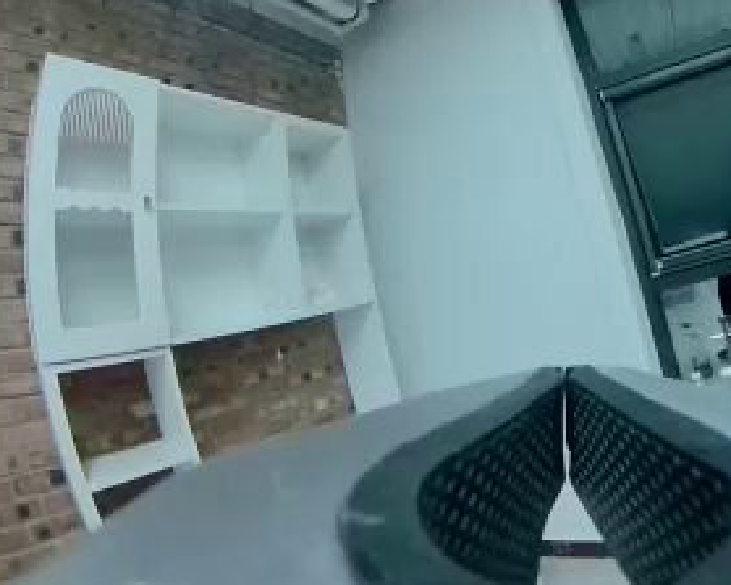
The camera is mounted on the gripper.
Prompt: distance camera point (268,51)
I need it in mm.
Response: Point (268,51) sits about 1671mm away.

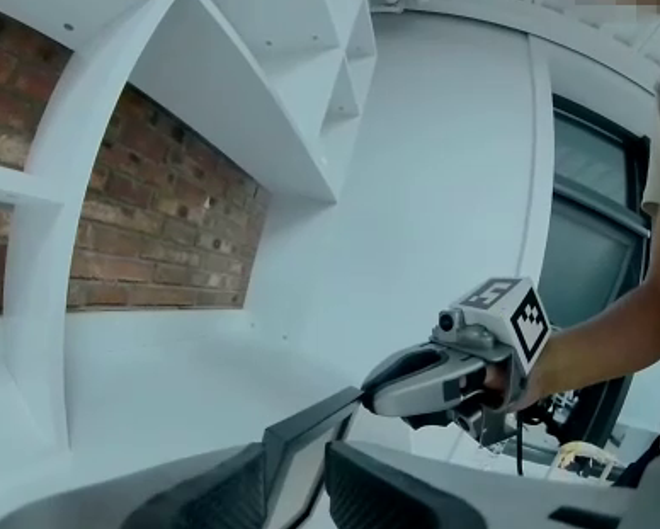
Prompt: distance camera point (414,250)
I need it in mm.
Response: Point (414,250) sits about 879mm away.

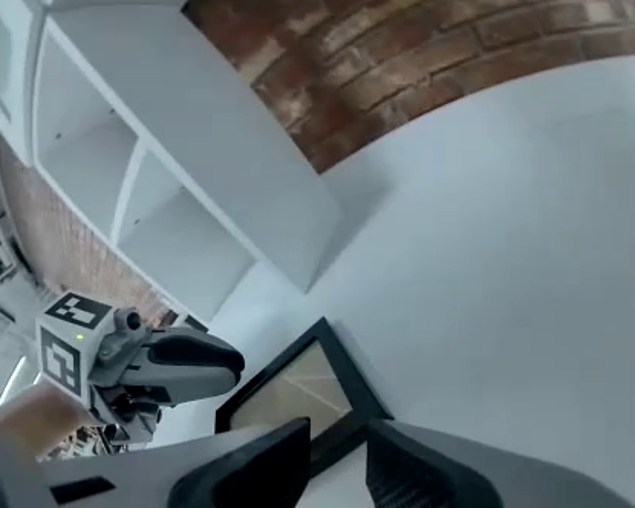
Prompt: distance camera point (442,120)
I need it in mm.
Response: Point (442,120) sits about 314mm away.

